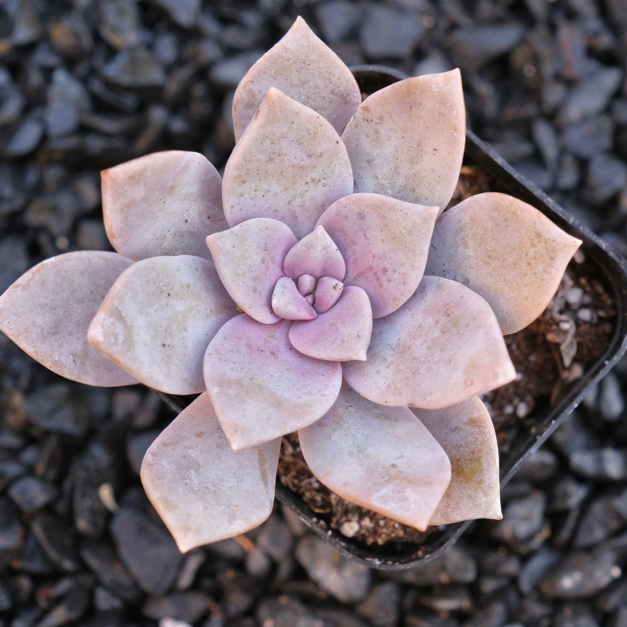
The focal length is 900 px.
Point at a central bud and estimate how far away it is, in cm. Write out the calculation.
Position in the image: (309, 278)
Opposite edges: (290, 319), (328, 234)
Apparent size = √((328 − 290)² + (319 − 234)²) = 93 px
Real size ≈ 1.8 cm
Depth = focal length × real size ÷ apparent size = 900 × 1.8 ÷ 93 = 17.4 cm
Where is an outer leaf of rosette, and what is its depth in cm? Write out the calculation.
Position in the image: (433, 350)
Opposite edges: (348, 382), (497, 326)
Apparent size = √((497 − 348)² + (382 − 326)²) = 159 px
Real size ≈ 2.9 cm
Depth = focal length × real size ÷ apparent size = 900 × 2.9 ÷ 159 = 16.4 cm
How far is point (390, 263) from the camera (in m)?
0.168
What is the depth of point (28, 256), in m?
0.253
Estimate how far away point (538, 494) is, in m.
0.238
